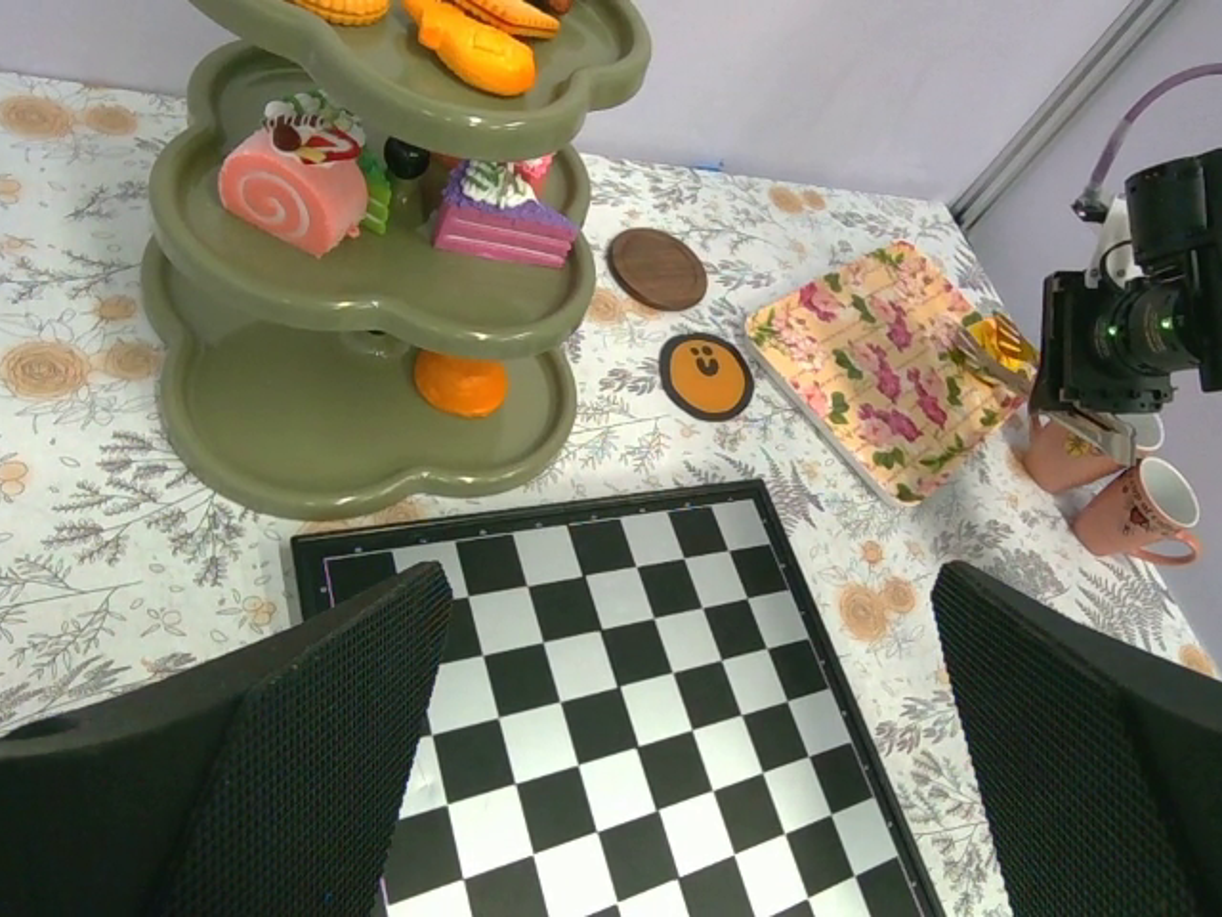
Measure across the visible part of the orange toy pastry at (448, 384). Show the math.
Real span ≈ 5.8 cm
Edge pixels: (414, 379), (505, 393)
Apparent span = √((505 - 414)² + (393 - 379)²) = 92 px
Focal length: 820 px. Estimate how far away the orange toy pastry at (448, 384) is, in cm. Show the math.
Depth = focal length · real span / apparent span = 820 · 5.8 / 92 = 51.7 cm
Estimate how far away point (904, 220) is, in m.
0.924
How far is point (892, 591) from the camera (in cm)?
63.0
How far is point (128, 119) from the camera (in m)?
0.555
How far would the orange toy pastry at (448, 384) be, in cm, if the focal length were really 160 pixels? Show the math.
Depth = focal length · real span / apparent span = 160 · 5.8 / 92 = 10.1 cm
